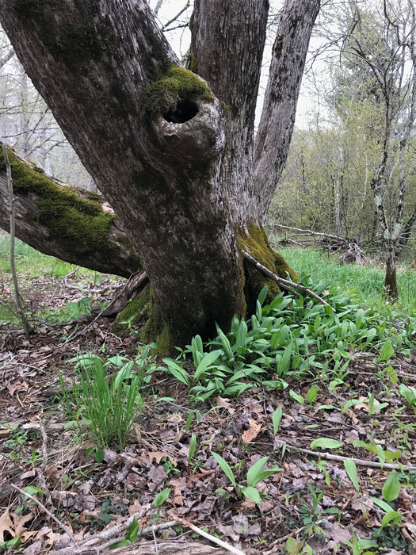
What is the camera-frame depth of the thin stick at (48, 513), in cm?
132.0
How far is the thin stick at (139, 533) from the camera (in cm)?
126.4
